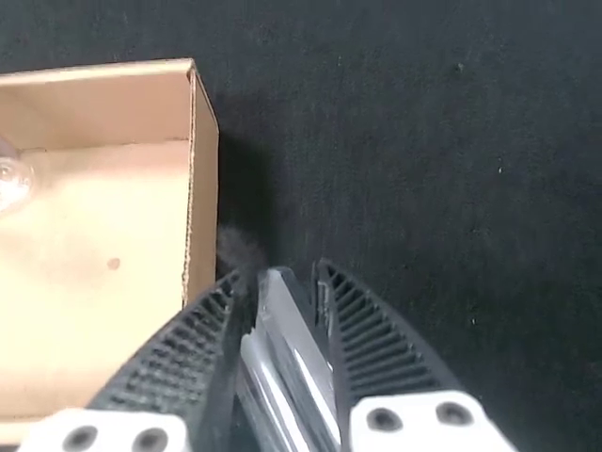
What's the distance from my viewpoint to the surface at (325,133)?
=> ~8.9 in.
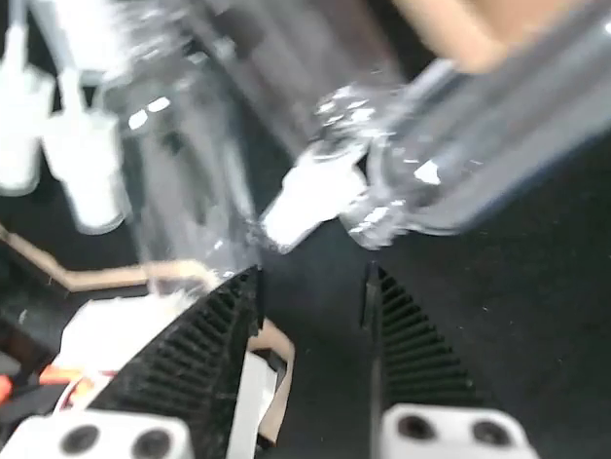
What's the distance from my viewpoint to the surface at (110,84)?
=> ~5.9 in.
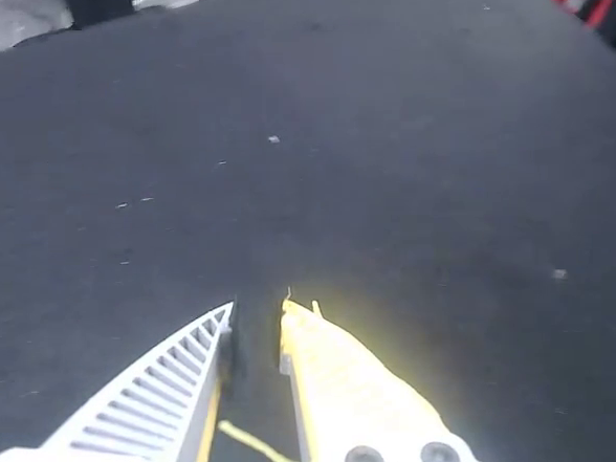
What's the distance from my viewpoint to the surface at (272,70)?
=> ~13.3 in.
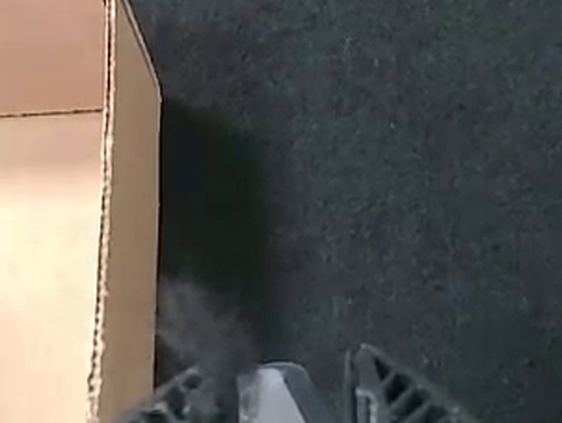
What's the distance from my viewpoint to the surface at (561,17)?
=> ~9.1 in.
